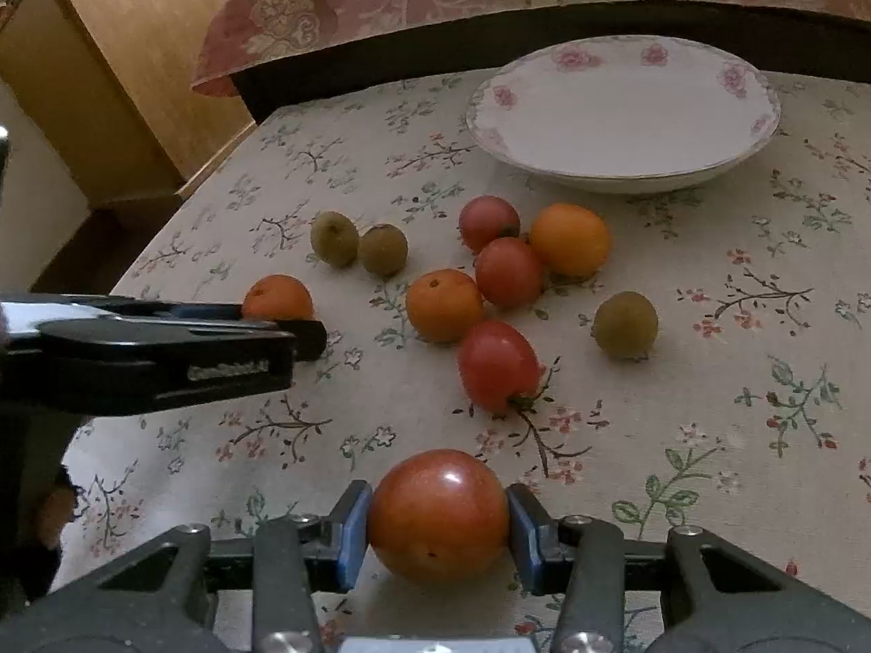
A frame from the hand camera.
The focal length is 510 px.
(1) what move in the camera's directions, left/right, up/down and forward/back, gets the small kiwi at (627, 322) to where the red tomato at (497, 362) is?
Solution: Left by 47 millimeters, down by 14 millimeters and forward by 4 millimeters.
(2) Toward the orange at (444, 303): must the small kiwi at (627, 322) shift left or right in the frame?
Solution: Left.
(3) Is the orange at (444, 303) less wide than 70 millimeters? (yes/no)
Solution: Yes.
